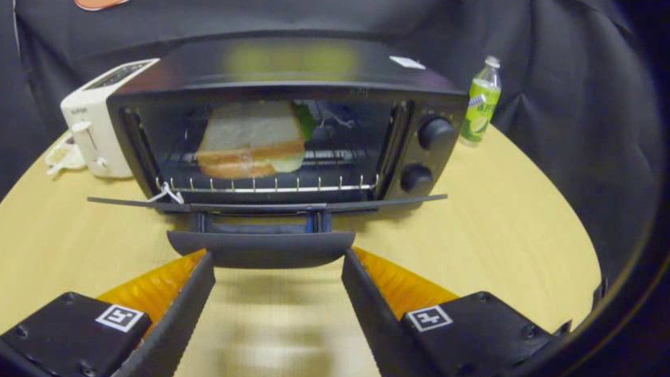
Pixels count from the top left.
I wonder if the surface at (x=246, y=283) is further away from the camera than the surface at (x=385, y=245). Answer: Nope
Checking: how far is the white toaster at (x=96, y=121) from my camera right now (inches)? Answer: I'd estimate 8.7 in.
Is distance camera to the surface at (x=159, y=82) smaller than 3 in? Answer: Nope
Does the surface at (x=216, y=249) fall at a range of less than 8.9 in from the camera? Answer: Yep
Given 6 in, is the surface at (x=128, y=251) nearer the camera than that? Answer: Nope
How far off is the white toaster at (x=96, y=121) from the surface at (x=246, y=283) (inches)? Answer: Close to 12.0 in.
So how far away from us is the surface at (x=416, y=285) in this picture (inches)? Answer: Its depth is about 4.4 in.
